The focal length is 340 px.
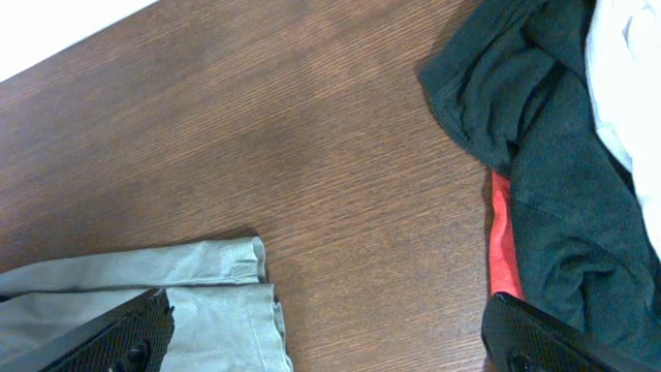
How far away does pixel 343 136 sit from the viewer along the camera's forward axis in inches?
9.81

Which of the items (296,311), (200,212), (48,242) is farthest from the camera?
(48,242)

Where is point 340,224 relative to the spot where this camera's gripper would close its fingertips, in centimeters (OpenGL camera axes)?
(0.9, 0.6, -14.7)

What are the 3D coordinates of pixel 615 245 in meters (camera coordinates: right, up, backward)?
(0.161, -0.034, -0.186)

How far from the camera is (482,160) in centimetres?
21.9

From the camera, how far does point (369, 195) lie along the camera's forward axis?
9.43 inches

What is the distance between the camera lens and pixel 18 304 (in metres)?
0.279

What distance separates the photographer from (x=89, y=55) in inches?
12.38

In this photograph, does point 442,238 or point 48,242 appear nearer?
point 442,238

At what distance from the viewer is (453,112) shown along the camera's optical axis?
0.737 feet

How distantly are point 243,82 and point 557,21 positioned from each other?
222mm

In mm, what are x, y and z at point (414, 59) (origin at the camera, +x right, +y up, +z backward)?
(64, 92, -245)

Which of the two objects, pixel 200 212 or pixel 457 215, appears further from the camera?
pixel 200 212

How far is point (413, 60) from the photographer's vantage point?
0.804 ft

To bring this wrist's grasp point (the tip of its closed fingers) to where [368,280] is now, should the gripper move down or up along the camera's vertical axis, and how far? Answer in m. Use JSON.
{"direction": "down", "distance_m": 0.032}

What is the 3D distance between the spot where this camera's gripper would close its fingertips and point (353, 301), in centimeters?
14.7

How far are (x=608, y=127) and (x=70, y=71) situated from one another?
0.433 meters

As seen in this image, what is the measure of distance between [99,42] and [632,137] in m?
0.420

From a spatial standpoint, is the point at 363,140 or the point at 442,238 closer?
the point at 442,238

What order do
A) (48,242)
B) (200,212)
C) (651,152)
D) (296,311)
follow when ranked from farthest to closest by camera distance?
(48,242) → (200,212) → (296,311) → (651,152)

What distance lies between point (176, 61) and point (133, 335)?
0.895 feet

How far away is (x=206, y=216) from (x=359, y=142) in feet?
0.441

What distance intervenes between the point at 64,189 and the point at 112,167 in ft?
0.176

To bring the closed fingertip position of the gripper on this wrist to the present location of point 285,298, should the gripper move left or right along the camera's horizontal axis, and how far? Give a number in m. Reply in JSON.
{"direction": "left", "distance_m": 0.030}

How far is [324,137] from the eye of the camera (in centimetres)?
25.3

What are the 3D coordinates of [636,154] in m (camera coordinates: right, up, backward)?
(0.170, 0.017, -0.183)

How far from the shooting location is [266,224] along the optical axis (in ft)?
0.833
